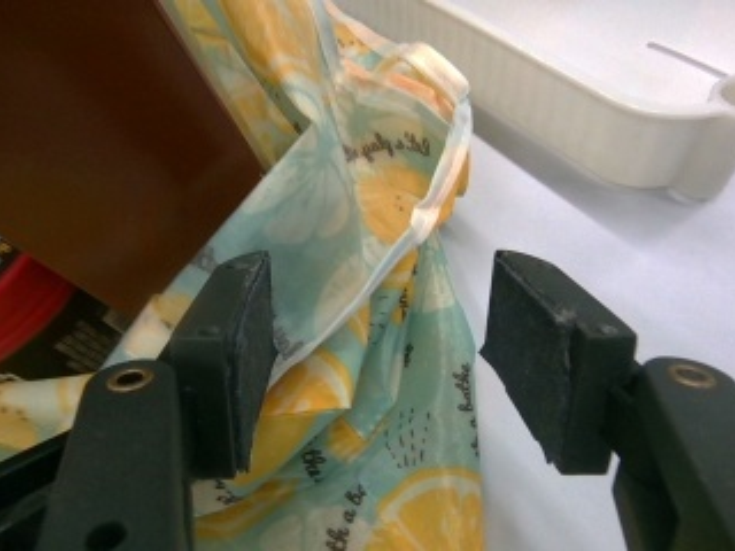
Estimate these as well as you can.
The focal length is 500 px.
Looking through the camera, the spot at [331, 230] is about 11.1 cm away.
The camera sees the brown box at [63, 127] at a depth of 8.0 cm.
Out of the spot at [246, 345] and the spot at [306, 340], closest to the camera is the spot at [246, 345].
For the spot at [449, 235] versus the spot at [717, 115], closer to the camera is the spot at [717, 115].
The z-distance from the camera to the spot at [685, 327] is 14.6 cm.
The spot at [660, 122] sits 14.6 cm from the camera.
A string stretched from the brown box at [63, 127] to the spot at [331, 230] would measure 5.4 cm.
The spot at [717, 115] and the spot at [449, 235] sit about 8.4 cm from each other.
